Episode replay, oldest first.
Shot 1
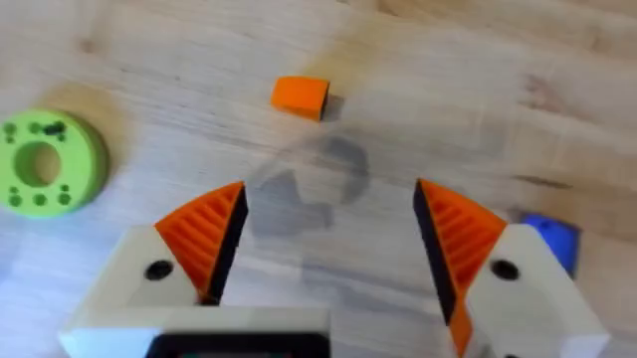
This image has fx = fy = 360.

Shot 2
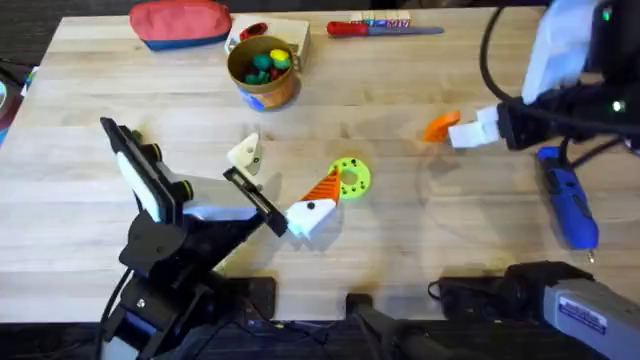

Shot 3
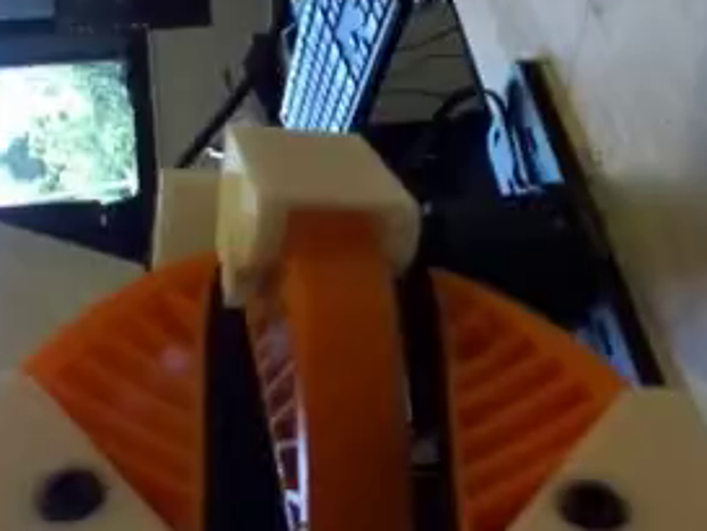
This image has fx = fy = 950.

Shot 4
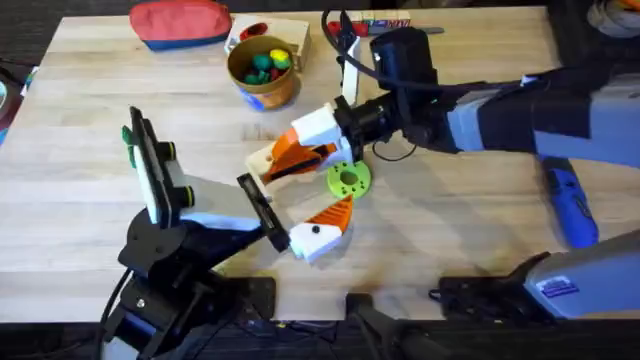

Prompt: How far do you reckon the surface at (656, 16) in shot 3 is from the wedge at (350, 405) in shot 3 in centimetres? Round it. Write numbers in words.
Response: twenty-eight centimetres

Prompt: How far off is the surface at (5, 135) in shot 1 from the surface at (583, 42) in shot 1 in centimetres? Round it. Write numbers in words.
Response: forty-eight centimetres

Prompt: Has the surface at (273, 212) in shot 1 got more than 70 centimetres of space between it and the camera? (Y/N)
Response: N

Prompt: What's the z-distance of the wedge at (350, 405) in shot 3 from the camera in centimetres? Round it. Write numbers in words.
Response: thirteen centimetres

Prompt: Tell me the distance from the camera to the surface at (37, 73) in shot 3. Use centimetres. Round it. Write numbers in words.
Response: two hundred ninety-two centimetres

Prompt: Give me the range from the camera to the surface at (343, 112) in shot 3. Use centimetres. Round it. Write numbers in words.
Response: eighty-nine centimetres

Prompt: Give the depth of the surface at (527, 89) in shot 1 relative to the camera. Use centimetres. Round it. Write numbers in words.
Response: thirty-one centimetres

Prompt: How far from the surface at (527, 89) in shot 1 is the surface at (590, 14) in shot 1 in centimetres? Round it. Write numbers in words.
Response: eight centimetres

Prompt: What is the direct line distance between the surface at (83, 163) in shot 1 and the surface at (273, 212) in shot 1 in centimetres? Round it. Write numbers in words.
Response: sixteen centimetres

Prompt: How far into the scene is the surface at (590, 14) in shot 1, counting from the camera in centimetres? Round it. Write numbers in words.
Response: thirty-one centimetres

